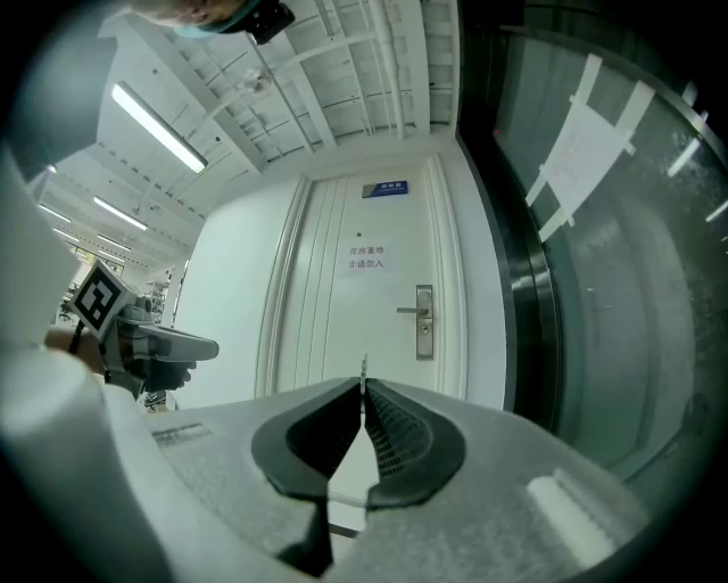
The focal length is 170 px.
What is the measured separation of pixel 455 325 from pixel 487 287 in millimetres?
237

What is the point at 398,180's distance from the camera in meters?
1.015

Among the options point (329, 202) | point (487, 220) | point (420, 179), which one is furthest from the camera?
point (329, 202)

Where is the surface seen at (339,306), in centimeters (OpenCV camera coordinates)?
(-13.1, 8.3, 86.8)

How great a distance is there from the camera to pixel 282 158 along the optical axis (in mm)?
1476

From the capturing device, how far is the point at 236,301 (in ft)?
3.359

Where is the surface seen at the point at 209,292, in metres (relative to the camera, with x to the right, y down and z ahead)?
(-1.290, 0.012, 1.144)

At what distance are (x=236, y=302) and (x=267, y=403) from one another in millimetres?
1270

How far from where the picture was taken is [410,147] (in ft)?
3.490

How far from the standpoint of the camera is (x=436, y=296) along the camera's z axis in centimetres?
75.4

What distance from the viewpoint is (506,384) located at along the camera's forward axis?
0.549 meters

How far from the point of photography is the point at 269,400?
7.1cm

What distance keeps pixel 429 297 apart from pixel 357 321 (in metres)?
0.357

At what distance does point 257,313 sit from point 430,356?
978mm

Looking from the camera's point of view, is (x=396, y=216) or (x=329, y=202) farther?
(x=329, y=202)

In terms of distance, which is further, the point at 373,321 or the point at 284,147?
the point at 284,147

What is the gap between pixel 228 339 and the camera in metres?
0.952

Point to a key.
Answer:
(363, 369)
